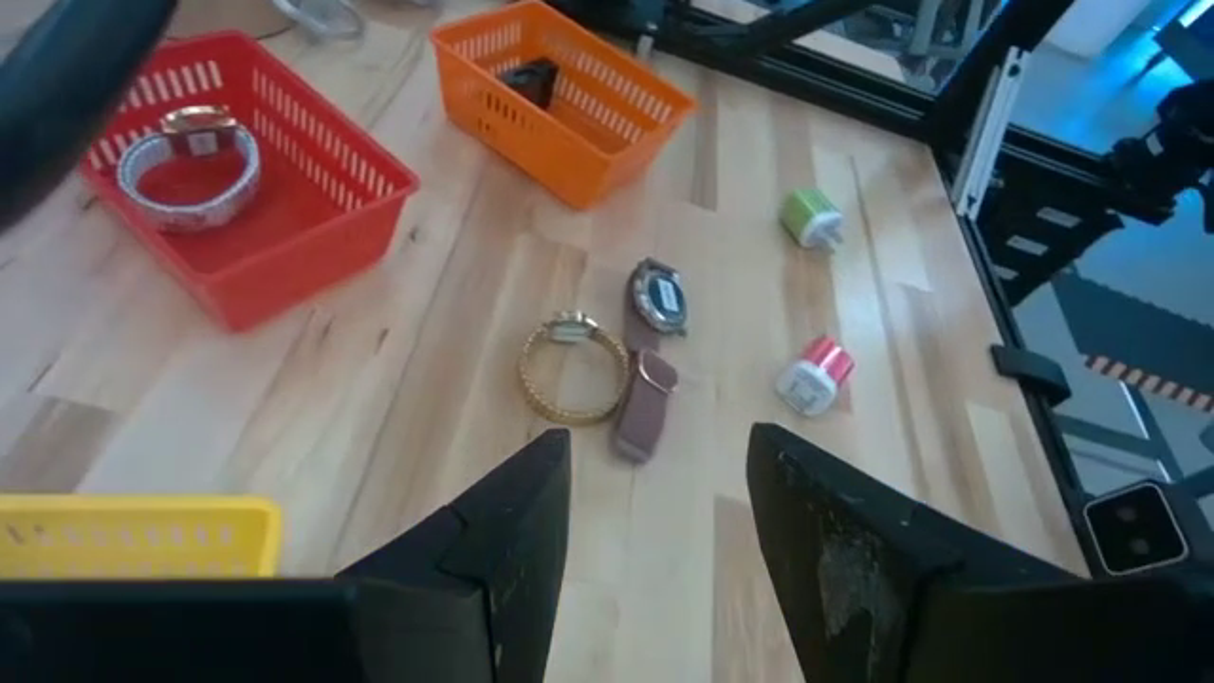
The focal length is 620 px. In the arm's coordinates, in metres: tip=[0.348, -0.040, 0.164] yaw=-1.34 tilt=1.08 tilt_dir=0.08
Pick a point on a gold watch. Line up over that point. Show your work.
Gold watch: at (568, 370)
Spot straight below the gripper: (520, 680)
Gap right in the picture ~ 0.011 m
Gap up in the picture ~ 0.151 m
Picture right, in the arm's axes = (cos(yaw), sin(yaw)) = (cos(-1.34), sin(-1.34)) = (0.229, -0.973)
Picture up, in the arm's axes = (-sin(yaw), cos(yaw)) = (0.973, 0.229)
Move = gap right * picture right + gap up * picture up = 0.011 * (0.229, -0.973) + 0.151 * (0.973, 0.229) = (0.149, 0.024) m
Target = tip + move = (0.348, -0.040) + (0.149, 0.024) = (0.497, -0.016) m
Distance to move = sqrt(0.149**2 + 0.024**2) = 0.151 m
Already lined up (within 0.02 m)? 0.151 >= 0.02, so no
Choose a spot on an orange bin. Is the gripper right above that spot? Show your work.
Orange bin: at (560, 95)
Spot straight below the gripper: (520, 680)
Gap right in the picture ~ -0.013 m (measured in the arm's xy plane; from this camera angle, the point appears right of the landing spot)
Gap up in the picture ~ 0.392 m
Picture right, in the arm's axes = (cos(yaw), sin(yaw)) = (cos(-1.34), sin(-1.34)) = (0.229, -0.973)
Picture up, in the arm's axes = (-sin(yaw), cos(yaw)) = (0.973, 0.229)
Move = gap right * picture right + gap up * picture up = -0.013 * (0.229, -0.973) + 0.392 * (0.973, 0.229) = (0.378, 0.102) m
Target = tip + move = (0.348, -0.040) + (0.378, 0.102) = (0.726, 0.062) m
Distance to move = sqrt(0.378**2 + 0.102**2) = 0.392 m
Lined up (within 0.02 m)? 0.392 >= 0.02, so no
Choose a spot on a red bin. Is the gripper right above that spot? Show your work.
Red bin: at (249, 181)
Spot straight below the gripper: (520, 680)
Gap right in the picture ~ -0.169 m
Gap up in the picture ~ 0.217 m
Picture right, in the arm's axes = (cos(yaw), sin(yaw)) = (cos(-1.34), sin(-1.34)) = (0.229, -0.973)
Picture up, in the arm's axes = (-sin(yaw), cos(yaw)) = (0.973, 0.229)
Move = gap right * picture right + gap up * picture up = -0.169 * (0.229, -0.973) + 0.217 * (0.973, 0.229) = (0.172, 0.214) m
Target = tip + move = (0.348, -0.040) + (0.172, 0.214) = (0.520, 0.174) m
Distance to move = sqrt(0.172**2 + 0.214**2) = 0.275 m
Lined up (within 0.02 m)? 0.275 >= 0.02, so no
